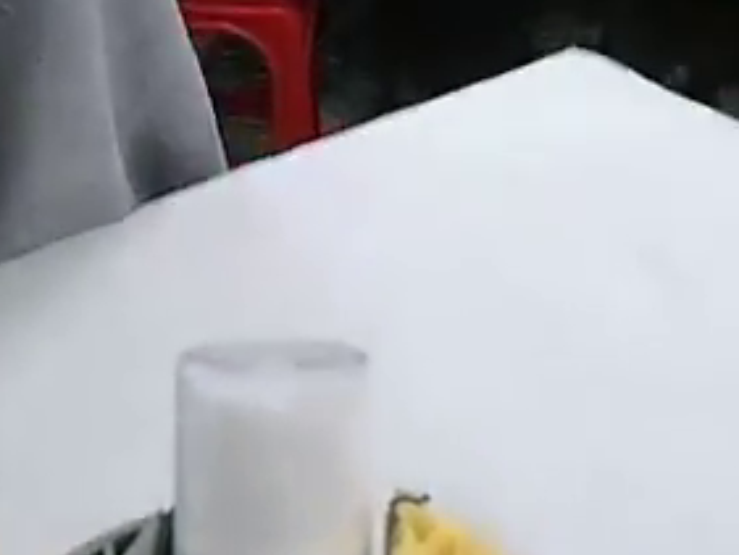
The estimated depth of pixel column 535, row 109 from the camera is 68.3 centimetres.
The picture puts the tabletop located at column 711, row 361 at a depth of 49.4 centimetres.
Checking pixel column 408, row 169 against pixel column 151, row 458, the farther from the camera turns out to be pixel column 408, row 169.
